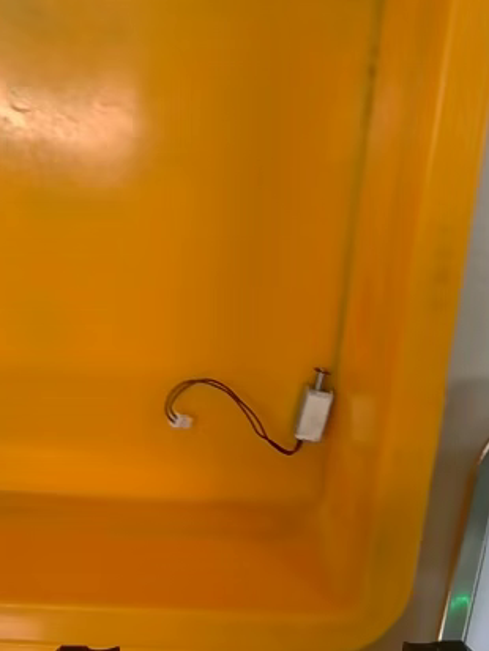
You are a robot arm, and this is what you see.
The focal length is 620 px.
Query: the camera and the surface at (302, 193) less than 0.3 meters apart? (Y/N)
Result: Y.
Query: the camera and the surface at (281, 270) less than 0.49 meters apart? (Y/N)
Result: Y.
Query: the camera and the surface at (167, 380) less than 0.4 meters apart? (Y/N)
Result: Y.
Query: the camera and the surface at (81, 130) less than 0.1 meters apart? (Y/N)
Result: N.
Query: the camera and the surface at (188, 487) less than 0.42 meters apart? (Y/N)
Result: Y.
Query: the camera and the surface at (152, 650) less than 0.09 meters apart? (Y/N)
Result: N.
